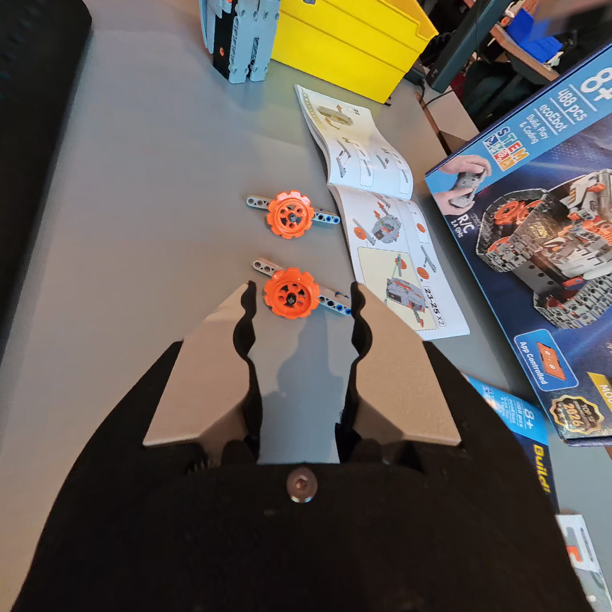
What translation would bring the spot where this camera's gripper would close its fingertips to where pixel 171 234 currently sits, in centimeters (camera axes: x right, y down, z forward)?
(-9.8, -4.0, 3.7)

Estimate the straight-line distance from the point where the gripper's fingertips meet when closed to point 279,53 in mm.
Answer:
384

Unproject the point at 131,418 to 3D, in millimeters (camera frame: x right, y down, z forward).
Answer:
(-45, 29, 66)

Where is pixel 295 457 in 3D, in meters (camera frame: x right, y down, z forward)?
(-0.007, 0.094, 0.159)

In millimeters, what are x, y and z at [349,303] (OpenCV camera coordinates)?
(36, -2, 210)

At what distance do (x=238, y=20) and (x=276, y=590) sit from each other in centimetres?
39.0

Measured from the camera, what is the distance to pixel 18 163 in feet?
0.503

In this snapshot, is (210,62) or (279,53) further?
(279,53)

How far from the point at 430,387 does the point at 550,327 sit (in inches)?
9.72

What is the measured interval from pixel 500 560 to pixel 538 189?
328 mm

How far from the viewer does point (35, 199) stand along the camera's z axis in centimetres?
15.8

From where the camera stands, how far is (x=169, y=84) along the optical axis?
0.842 ft

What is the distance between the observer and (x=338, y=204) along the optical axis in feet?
0.884

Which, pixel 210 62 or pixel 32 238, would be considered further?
pixel 210 62

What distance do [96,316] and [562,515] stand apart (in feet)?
1.257

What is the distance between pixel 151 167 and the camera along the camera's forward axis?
0.208 meters

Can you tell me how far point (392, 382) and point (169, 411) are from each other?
63 mm

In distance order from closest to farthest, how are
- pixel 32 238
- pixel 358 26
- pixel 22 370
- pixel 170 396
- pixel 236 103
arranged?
pixel 170 396
pixel 22 370
pixel 32 238
pixel 236 103
pixel 358 26

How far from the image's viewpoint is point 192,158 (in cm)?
22.9

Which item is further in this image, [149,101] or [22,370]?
[149,101]

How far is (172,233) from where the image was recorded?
0.191 m

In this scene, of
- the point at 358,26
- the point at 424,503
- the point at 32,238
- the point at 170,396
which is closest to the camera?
the point at 424,503

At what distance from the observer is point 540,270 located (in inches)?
9.61

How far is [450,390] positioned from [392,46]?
484 millimetres

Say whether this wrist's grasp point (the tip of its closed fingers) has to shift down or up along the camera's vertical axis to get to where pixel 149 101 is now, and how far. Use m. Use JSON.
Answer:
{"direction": "up", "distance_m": 0.176}

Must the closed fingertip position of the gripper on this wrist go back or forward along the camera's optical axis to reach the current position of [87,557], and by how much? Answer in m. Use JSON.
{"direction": "back", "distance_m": 0.110}

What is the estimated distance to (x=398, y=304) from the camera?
0.248 meters
